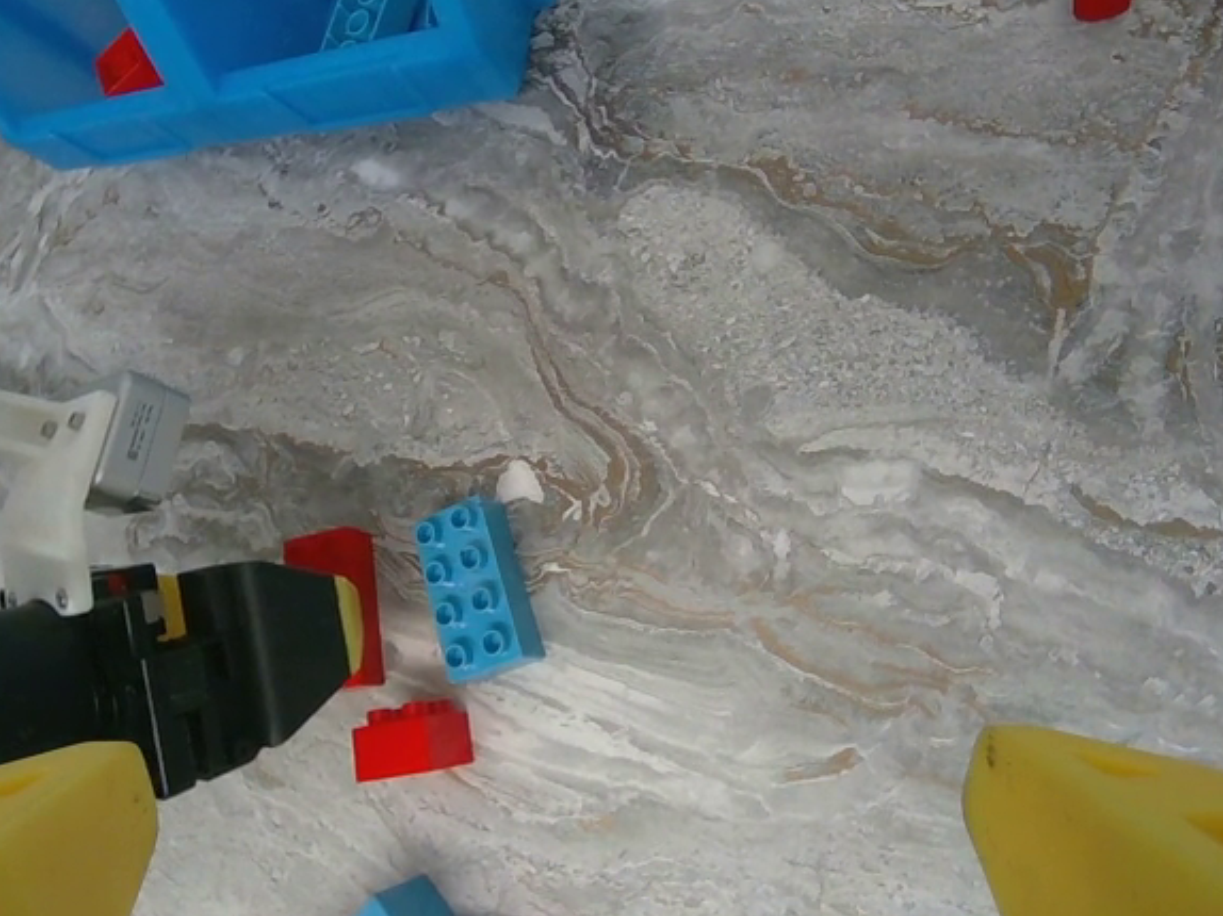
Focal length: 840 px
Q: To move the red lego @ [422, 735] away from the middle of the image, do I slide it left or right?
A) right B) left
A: B) left
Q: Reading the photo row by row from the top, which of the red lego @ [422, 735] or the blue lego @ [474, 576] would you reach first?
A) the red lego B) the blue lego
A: B) the blue lego
